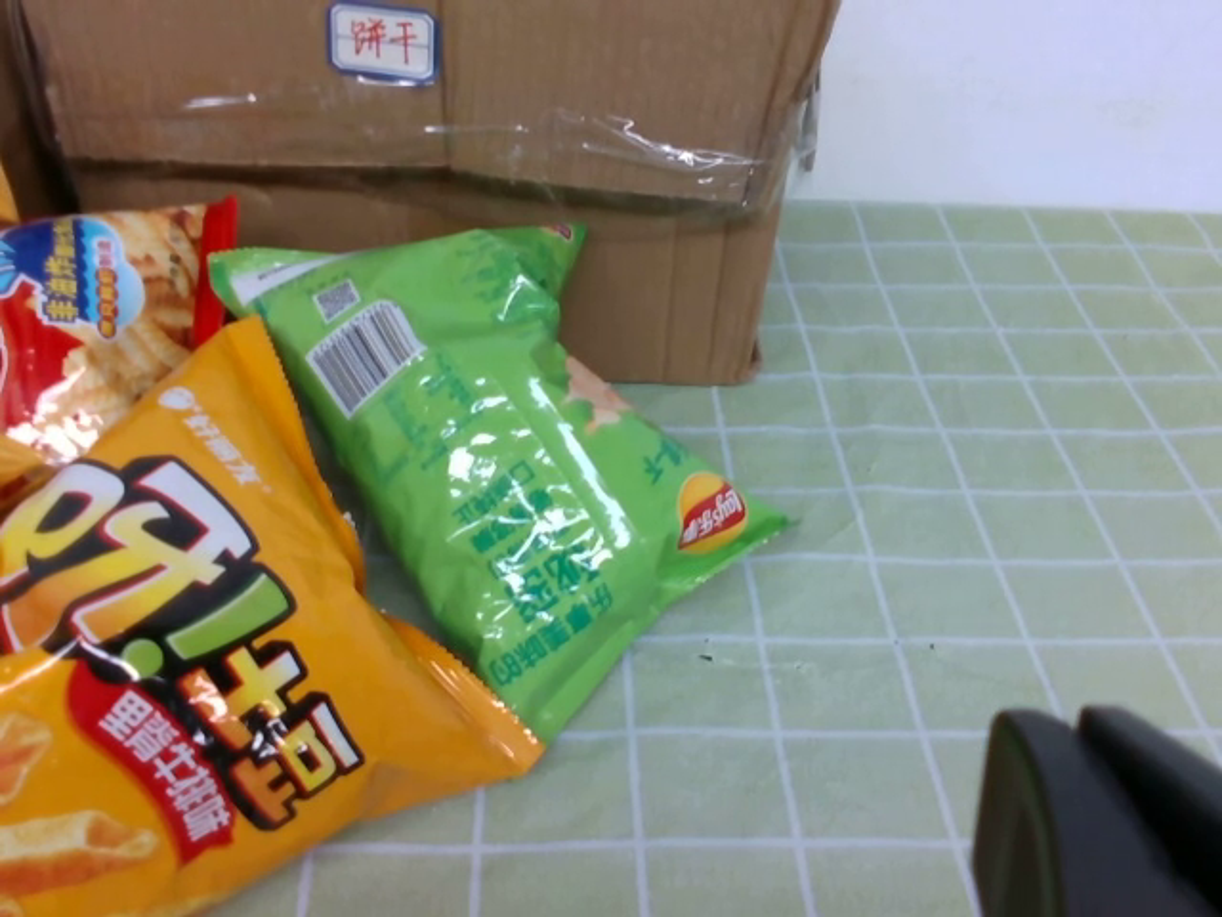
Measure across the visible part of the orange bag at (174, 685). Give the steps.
Physical size ≈ 12.1 cm
Opposite edges: (41, 488), (290, 857)
Size in pixels = √((290 - 41)² + (857 - 488)²) = 445 px
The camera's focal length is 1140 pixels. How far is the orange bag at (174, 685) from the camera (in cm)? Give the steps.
Distance = focal length × physical size / size in pixels = 1140 × 12.1 / 445 = 31.0 cm
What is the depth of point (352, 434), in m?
0.383
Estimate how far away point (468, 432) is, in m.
0.369
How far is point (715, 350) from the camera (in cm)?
50.4
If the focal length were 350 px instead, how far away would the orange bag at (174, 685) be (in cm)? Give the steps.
Distance = focal length × physical size / size in pixels = 350 × 12.1 / 445 = 9.5 cm
